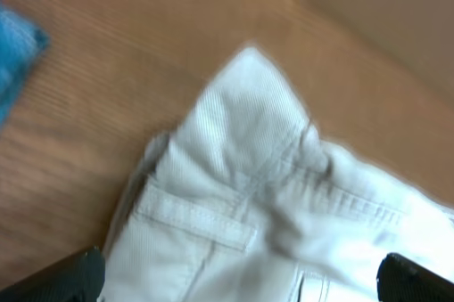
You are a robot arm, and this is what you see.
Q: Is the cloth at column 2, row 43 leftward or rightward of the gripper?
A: left
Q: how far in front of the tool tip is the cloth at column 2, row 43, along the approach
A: about 3.4 inches
